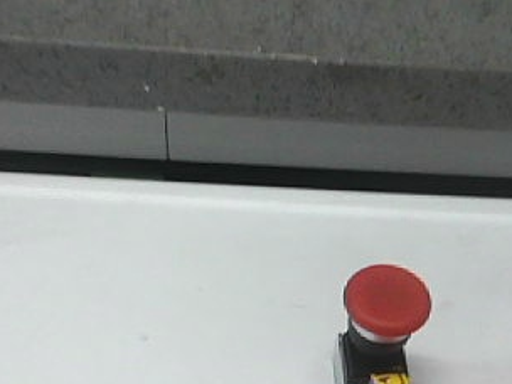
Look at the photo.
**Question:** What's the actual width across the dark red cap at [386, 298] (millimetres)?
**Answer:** 37

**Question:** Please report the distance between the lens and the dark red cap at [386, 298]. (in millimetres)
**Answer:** 358

